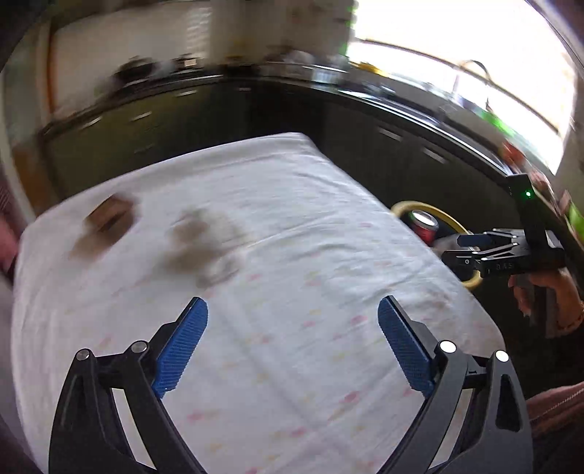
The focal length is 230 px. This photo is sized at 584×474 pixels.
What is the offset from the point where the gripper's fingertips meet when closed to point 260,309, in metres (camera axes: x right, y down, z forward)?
(-0.026, 0.027, 0.063)

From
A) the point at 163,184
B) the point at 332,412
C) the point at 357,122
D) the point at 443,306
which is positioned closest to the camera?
the point at 332,412

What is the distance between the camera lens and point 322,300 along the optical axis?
8.14 inches

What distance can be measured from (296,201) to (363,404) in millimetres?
261

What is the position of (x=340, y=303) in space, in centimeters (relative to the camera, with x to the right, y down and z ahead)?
(4.9, 6.1, 20.6)

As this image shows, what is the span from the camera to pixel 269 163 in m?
0.39

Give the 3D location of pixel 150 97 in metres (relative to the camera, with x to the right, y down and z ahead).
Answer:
(-0.830, -0.854, 0.947)

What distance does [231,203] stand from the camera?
29.7cm

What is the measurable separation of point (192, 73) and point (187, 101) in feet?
1.01

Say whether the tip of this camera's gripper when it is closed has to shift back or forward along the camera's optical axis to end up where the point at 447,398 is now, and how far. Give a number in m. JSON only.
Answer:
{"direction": "back", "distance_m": 0.092}

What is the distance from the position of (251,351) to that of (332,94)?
948 mm

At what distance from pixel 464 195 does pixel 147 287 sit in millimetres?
851

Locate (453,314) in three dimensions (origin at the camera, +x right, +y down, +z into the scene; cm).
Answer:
(19.3, 8.7, 20.1)

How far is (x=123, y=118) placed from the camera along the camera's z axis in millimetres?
901

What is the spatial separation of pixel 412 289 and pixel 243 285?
18.6 cm

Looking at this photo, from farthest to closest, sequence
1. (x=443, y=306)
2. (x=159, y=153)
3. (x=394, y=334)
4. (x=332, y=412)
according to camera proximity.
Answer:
(x=159, y=153)
(x=443, y=306)
(x=332, y=412)
(x=394, y=334)

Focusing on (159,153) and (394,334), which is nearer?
(394,334)

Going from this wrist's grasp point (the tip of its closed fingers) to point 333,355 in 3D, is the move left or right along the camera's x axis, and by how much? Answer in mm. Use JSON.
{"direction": "right", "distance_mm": 37}

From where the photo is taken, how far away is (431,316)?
20.0cm

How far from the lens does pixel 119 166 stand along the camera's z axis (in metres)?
1.05

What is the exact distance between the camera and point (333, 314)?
0.20m

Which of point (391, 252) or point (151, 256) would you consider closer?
point (151, 256)

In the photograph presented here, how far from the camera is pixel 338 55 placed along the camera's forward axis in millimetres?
1027

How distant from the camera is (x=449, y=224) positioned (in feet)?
1.40

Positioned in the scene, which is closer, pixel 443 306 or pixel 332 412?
pixel 332 412

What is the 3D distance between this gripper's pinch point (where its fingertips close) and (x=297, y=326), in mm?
69

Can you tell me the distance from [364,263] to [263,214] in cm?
13.9
